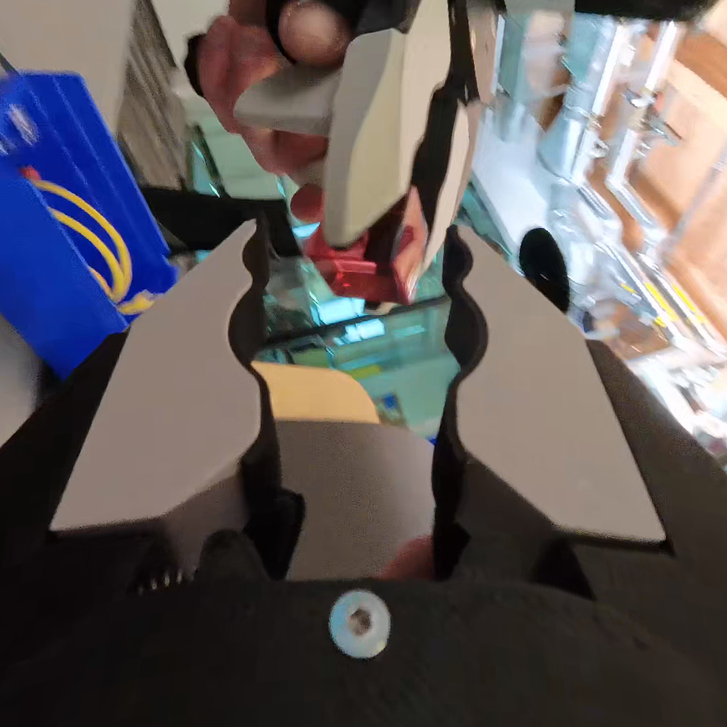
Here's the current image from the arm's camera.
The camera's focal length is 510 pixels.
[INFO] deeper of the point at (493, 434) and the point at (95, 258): the point at (95, 258)
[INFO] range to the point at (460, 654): 5.4cm
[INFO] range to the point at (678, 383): 273.9cm
